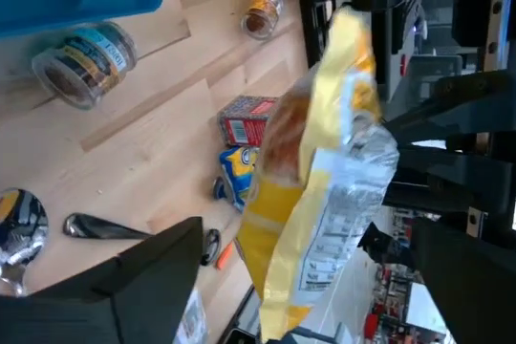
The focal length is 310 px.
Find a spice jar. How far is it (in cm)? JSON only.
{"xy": [81, 67], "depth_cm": 19.1}
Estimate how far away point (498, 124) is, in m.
0.155
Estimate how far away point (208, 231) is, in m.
0.366
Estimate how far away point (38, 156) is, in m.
0.209
